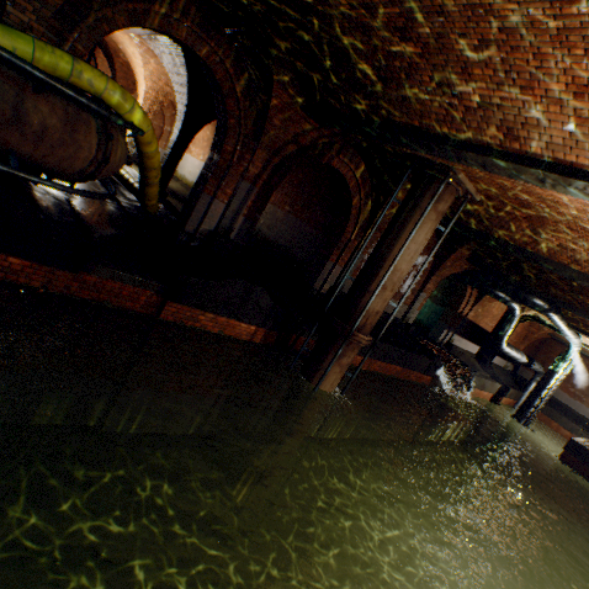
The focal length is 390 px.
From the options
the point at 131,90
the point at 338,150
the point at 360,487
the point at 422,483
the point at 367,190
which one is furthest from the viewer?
the point at 131,90

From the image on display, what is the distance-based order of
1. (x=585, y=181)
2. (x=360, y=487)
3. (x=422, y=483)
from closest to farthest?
(x=585, y=181) → (x=360, y=487) → (x=422, y=483)

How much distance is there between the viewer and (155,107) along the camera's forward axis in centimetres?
1825

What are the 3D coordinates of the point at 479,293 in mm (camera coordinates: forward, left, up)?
(19858, -9772, 0)

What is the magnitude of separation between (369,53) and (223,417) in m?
9.20

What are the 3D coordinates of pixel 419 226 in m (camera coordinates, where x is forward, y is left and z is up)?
(8.96, -2.91, 1.55)

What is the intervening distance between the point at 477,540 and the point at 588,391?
18.8 meters

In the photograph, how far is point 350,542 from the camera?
1112cm

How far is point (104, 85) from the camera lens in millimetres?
7067

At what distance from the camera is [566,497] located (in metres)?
17.0

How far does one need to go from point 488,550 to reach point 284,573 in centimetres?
1069

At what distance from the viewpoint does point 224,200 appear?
1066 centimetres

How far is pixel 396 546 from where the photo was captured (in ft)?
40.3

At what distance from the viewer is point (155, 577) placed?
768 cm

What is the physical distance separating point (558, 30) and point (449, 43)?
140cm

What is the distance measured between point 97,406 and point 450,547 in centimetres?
1290

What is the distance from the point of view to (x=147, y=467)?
9478 millimetres

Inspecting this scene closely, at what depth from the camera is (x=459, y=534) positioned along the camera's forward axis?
49.0 ft

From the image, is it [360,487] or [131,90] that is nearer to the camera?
[360,487]

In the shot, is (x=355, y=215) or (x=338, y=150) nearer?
(x=338, y=150)

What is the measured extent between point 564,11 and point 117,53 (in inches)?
851

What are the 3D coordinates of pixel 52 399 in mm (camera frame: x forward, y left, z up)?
(8505, 4945, -2214)

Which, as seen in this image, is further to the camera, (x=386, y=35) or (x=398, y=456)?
(x=398, y=456)
